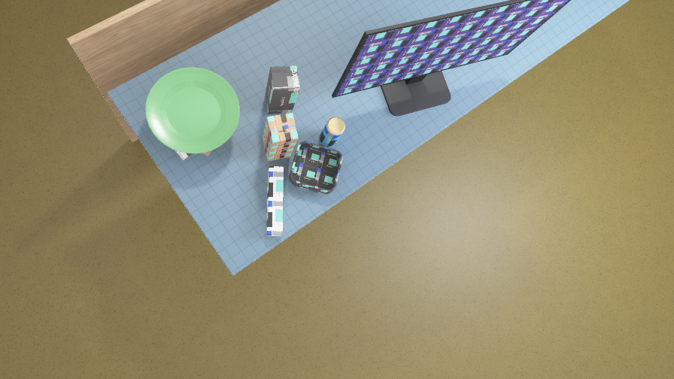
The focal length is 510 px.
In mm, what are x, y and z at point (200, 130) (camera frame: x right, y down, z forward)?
(-371, -160, 1372)

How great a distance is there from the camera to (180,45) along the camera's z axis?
1659 mm

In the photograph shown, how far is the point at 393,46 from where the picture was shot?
1233 millimetres

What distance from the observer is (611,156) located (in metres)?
2.63

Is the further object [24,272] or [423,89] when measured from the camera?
[24,272]

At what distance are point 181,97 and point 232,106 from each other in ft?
0.45

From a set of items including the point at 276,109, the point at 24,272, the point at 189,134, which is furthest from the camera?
the point at 24,272

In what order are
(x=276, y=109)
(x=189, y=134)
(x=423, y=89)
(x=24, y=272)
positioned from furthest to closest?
(x=24, y=272), (x=423, y=89), (x=276, y=109), (x=189, y=134)

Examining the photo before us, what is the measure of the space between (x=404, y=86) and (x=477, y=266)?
1.10 meters

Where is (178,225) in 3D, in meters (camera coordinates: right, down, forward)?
(-0.662, 0.149, 2.112)

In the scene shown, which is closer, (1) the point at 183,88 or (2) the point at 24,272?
(1) the point at 183,88

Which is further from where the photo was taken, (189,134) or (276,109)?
(276,109)

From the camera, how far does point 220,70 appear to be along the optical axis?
4.950 feet

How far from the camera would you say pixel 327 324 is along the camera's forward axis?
2.16 metres

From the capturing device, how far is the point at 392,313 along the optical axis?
222.4 cm

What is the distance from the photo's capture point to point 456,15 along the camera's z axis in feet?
3.84

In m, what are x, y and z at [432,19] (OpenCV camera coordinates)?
(0.217, -0.388, 1.151)

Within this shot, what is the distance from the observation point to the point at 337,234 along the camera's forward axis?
2244 millimetres

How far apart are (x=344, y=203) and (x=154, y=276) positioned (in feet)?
2.82

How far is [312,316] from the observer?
2151mm

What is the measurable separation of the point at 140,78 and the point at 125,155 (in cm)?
76.3

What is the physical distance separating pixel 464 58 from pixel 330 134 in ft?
1.55

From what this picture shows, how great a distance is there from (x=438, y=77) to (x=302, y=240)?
3.103 ft
